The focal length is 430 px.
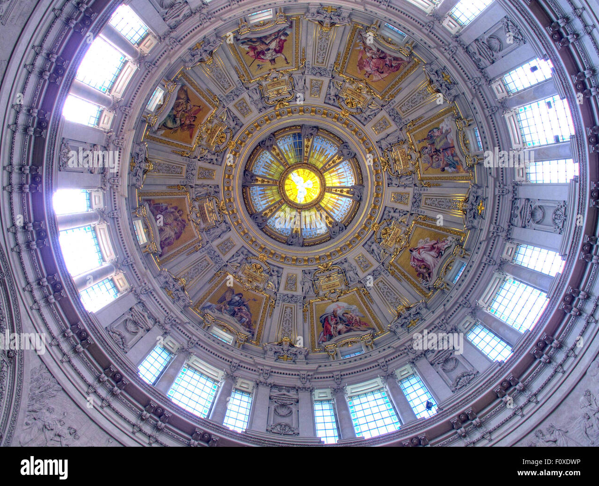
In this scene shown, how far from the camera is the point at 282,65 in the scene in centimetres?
3192

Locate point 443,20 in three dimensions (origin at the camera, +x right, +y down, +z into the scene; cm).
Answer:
(860, -1320, 2579)

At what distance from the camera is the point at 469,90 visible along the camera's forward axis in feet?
92.3

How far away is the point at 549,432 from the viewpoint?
814 inches

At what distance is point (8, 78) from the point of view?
1751cm

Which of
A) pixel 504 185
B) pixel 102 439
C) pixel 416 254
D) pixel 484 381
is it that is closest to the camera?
pixel 102 439

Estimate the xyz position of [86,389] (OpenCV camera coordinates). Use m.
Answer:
(-10.35, 7.11, 21.10)

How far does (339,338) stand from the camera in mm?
33590

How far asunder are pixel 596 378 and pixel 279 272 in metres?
22.9

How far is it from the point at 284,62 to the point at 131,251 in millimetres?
17222

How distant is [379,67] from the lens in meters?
31.6

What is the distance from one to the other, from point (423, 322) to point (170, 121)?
76.2ft

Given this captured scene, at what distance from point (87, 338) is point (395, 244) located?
23.4 metres

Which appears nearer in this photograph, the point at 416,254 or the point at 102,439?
the point at 102,439

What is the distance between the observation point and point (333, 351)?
108 feet

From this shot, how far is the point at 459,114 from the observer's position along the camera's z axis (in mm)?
30362

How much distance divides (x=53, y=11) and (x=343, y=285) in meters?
26.2

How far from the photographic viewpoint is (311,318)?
3522 centimetres

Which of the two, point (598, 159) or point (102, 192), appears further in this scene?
point (102, 192)

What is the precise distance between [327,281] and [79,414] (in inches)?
827

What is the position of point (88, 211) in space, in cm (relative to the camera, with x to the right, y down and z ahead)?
(-1231, -184, 2537)

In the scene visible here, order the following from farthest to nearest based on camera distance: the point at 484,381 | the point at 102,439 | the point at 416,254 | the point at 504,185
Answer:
the point at 416,254, the point at 504,185, the point at 484,381, the point at 102,439

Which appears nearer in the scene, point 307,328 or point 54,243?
point 54,243
